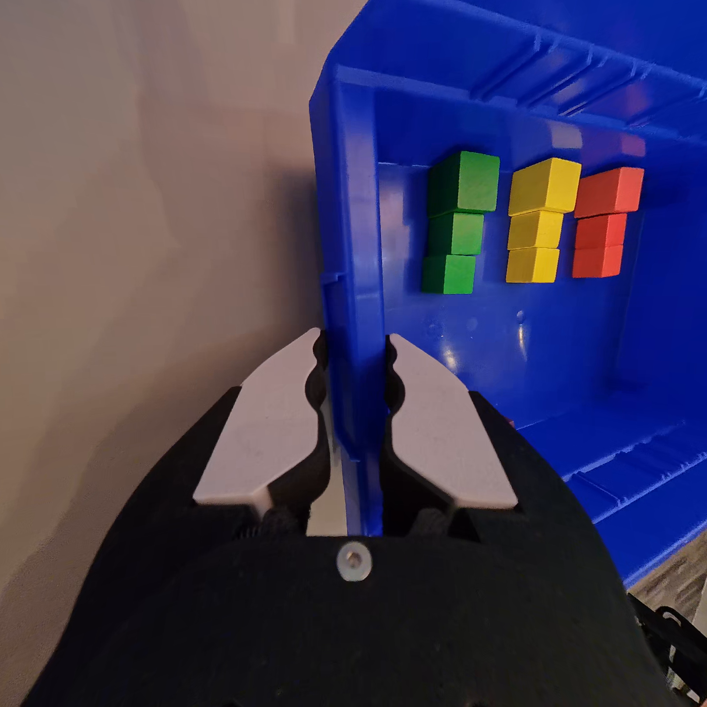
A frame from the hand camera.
(1) How far is the spot at [138, 351] from where the picture was taken?
Solution: 12.9 cm
(2) please estimate depth for the spot at [34, 178]
Solution: 10.5 cm
(3) Please determine whether the spot at [51, 99] is closer to the camera than the spot at [615, 161].
Solution: yes
(4) If I'm looking through this camera, how far away is the spot at [390, 423]?
Solution: 8.2 cm
